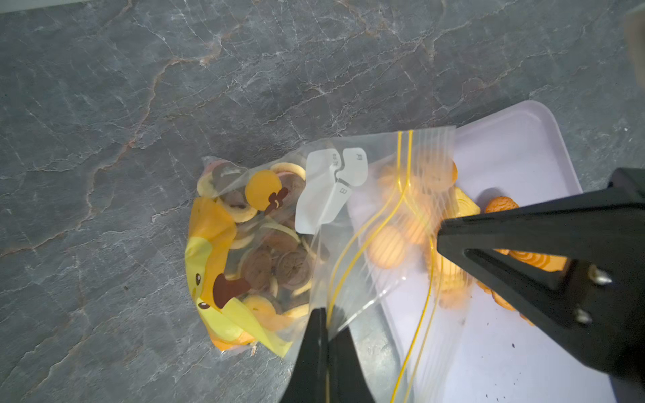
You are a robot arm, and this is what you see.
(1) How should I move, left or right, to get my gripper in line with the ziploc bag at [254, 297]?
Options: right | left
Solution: left
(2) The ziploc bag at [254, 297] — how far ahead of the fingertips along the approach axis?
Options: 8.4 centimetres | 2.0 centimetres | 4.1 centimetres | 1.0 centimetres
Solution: 4.1 centimetres
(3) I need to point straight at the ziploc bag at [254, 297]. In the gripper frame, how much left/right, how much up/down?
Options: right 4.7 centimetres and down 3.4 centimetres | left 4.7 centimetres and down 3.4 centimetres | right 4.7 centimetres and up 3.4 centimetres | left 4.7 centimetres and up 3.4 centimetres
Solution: left 4.7 centimetres and down 3.4 centimetres
